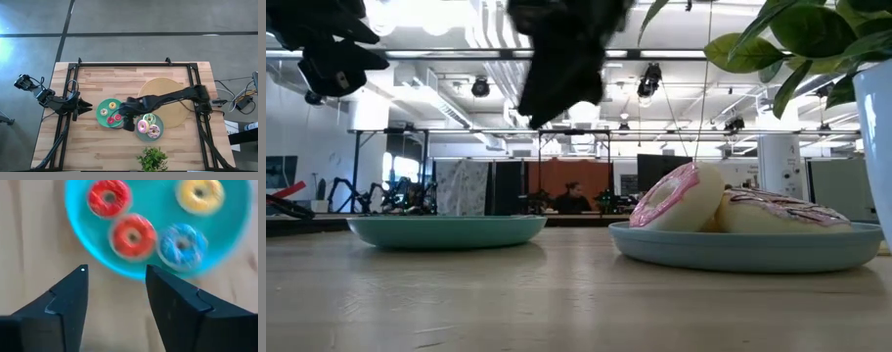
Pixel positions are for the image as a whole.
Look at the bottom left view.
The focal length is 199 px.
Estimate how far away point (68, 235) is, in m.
0.235
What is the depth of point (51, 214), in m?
0.241
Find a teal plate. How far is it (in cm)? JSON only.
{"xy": [82, 221], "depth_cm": 23.0}
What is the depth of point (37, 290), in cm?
22.6
